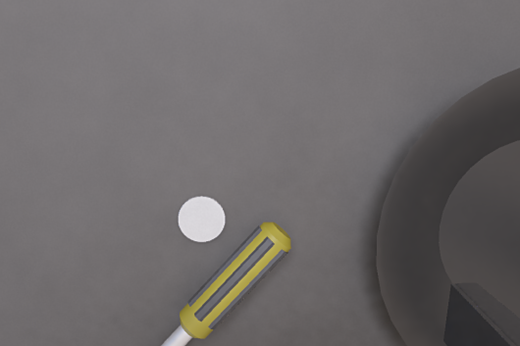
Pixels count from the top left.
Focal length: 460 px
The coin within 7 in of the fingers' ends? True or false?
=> True.
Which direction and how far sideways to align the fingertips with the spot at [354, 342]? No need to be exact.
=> 3 in right.
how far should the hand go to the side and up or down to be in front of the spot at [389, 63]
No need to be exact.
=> 3 in right, 2 in up.
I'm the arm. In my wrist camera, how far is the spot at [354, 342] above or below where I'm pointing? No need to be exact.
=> 4 in down.
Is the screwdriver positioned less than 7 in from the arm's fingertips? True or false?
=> True.
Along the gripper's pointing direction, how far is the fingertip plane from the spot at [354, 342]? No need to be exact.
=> 4 in.
